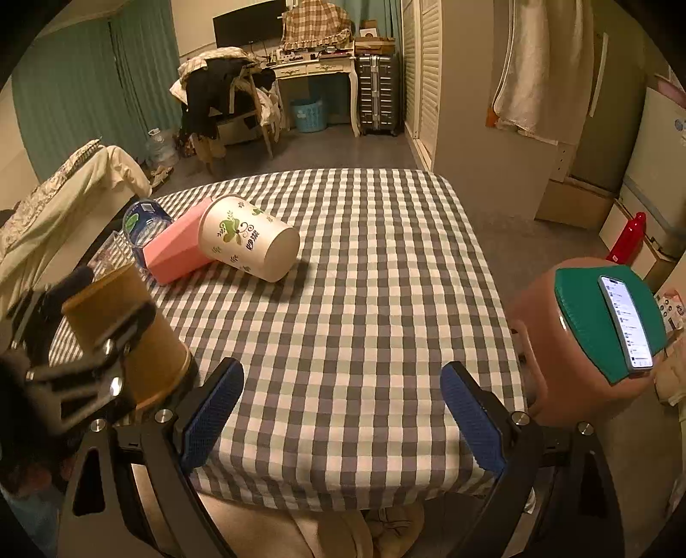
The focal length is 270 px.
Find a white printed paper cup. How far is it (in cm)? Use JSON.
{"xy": [239, 235], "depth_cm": 20.7}
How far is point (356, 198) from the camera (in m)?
0.320
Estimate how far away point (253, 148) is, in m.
1.948
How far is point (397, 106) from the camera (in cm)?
171.0
